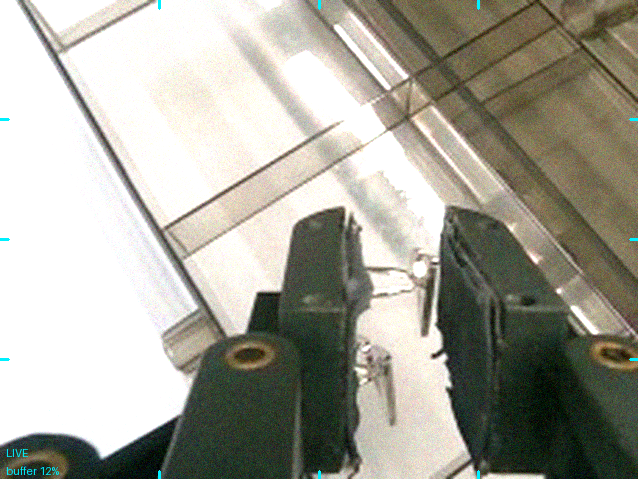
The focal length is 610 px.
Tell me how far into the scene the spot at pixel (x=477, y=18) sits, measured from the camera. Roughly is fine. 0.21 m
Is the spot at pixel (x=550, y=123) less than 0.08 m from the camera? nope
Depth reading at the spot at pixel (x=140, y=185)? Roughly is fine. 0.18 m
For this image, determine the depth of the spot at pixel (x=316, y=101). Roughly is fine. 0.20 m
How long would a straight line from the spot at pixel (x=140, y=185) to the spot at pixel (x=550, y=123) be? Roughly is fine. 0.13 m
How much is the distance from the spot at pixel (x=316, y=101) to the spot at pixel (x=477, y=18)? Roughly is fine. 0.07 m
